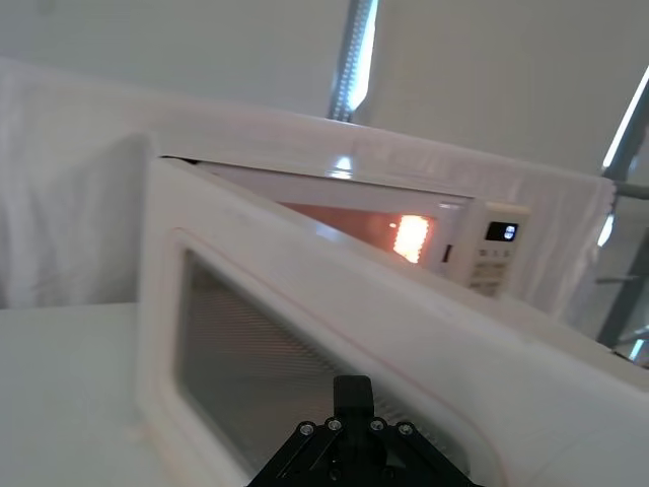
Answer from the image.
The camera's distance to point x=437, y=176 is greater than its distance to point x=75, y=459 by 556 mm.
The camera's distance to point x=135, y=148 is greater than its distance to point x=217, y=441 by 297 mm.
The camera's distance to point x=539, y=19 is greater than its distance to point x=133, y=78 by 400 mm.
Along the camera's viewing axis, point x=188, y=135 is 609 mm out.
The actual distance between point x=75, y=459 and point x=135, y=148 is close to 409 mm.
